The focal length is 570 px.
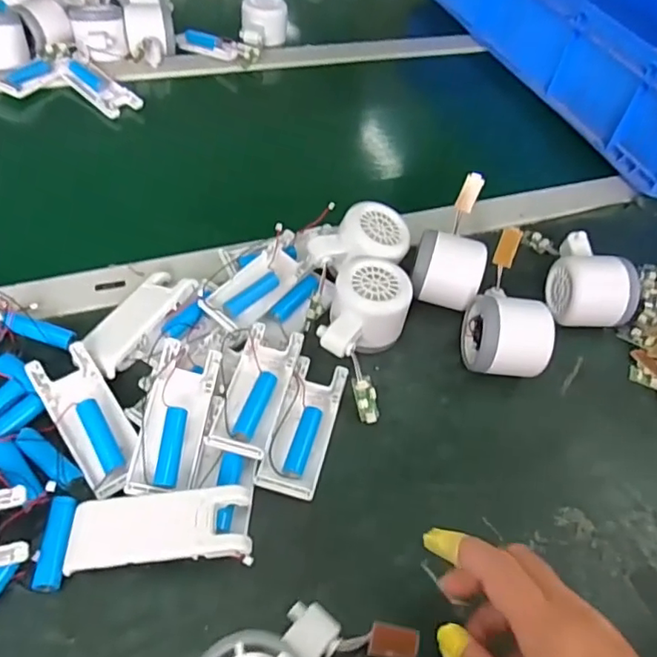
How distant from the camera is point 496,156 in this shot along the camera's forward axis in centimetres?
84.1

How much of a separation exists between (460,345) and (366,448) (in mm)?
124

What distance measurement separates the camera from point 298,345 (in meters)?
0.420

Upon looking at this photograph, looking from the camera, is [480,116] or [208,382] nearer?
[208,382]

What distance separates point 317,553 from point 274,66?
2.033 ft

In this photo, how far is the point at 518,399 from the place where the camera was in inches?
17.12

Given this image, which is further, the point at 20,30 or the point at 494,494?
the point at 20,30

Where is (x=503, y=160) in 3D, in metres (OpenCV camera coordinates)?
(0.259, -0.248, 0.836)

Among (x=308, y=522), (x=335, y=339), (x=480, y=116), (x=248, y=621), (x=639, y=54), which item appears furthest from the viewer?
(x=480, y=116)

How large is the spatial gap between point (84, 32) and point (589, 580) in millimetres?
714

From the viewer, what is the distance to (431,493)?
0.379 meters

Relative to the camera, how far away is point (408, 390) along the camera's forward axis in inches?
16.83

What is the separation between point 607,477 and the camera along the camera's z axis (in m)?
0.398

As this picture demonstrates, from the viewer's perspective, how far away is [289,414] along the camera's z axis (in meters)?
0.397

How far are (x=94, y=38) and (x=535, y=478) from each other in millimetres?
627

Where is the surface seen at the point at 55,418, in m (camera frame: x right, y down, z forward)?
(-0.176, 0.058, 0.367)

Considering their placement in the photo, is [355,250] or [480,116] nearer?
[355,250]

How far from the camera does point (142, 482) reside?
34.8cm

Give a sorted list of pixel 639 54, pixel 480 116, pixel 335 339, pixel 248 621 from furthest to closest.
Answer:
pixel 480 116, pixel 639 54, pixel 335 339, pixel 248 621

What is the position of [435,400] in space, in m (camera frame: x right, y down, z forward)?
(0.080, 0.054, 0.426)

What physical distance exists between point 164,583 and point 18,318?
0.209m

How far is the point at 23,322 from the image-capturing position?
39.8 cm

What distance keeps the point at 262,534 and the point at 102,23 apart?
587 mm
